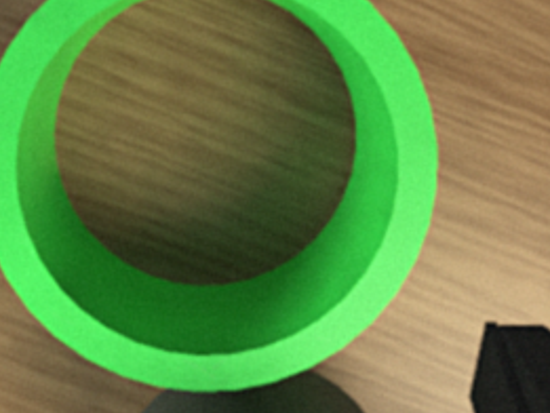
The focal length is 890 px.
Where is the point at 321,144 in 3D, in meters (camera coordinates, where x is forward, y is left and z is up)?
(0.226, -0.012, 0.016)

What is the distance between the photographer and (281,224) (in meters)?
0.230

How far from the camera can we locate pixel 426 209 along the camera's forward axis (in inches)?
7.16

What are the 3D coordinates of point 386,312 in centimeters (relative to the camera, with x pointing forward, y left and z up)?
(23.7, -2.9, -2.8)

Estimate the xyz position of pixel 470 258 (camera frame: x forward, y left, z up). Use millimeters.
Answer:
(236, -51, -13)

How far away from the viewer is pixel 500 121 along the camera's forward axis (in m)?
0.229

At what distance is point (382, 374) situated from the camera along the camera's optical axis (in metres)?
0.241

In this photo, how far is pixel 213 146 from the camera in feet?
0.735

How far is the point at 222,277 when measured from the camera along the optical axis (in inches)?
9.11

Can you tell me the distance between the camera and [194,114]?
22.2 cm

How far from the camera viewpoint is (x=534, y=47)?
0.225m

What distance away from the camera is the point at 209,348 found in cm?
18.9
